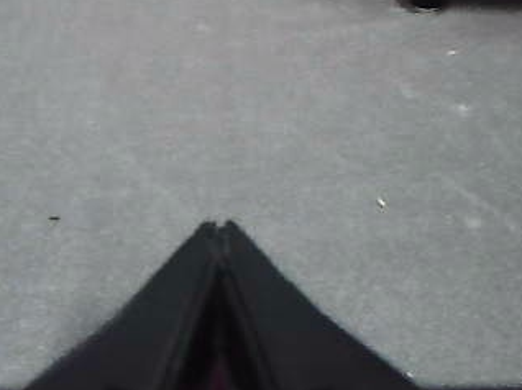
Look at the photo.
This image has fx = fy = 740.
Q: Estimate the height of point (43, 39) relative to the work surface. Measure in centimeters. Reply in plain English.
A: Relative to the work surface, the height of point (43, 39) is 0.0 centimeters.
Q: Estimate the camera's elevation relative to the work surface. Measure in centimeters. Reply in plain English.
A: The lens's height over the work surface is 20.8 centimeters.
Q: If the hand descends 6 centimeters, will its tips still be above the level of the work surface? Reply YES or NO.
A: YES
